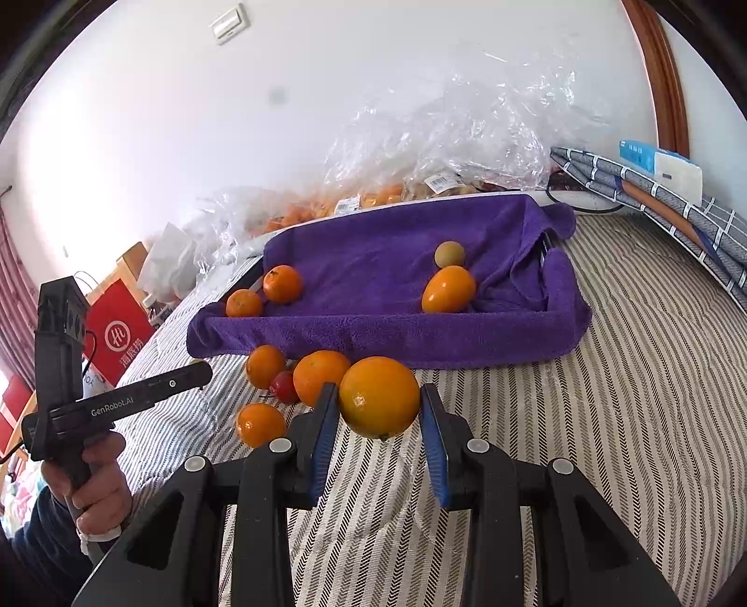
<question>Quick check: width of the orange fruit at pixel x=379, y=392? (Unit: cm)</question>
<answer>Somewhere near 3.0 cm.</answer>
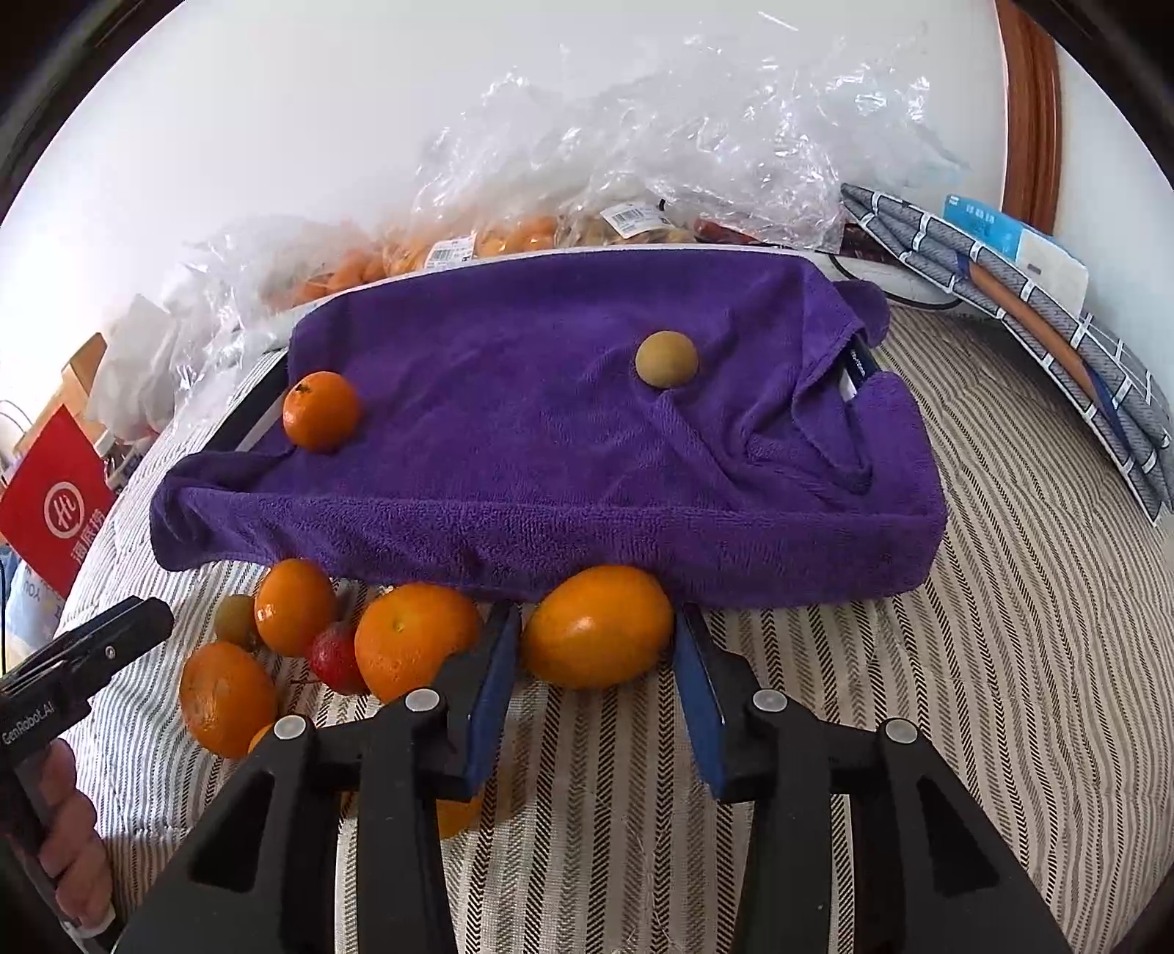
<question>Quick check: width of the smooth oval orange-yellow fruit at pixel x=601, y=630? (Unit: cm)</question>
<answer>Somewhere near 3.8 cm.</answer>
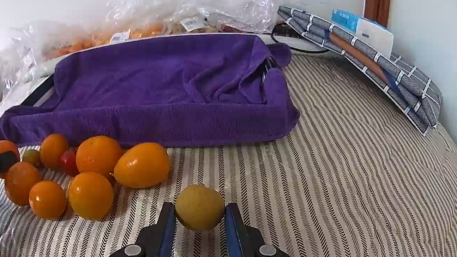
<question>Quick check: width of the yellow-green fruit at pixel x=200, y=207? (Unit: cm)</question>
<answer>Somewhere near 2.5 cm.</answer>
